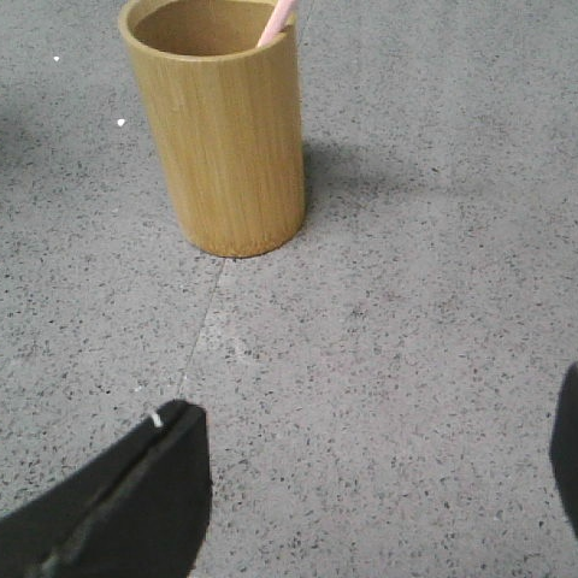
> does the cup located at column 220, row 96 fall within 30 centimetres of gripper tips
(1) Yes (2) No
(1) Yes
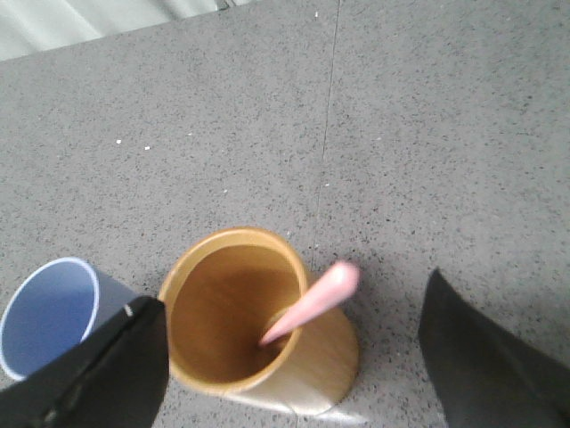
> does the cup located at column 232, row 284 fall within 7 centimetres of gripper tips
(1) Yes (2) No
(2) No
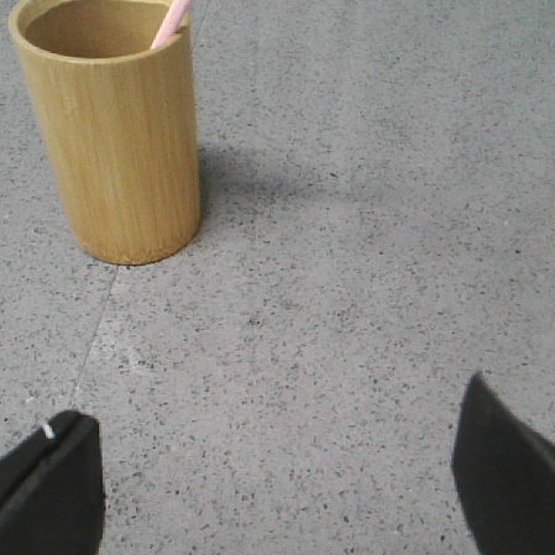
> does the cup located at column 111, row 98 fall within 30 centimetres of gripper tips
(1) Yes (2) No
(1) Yes
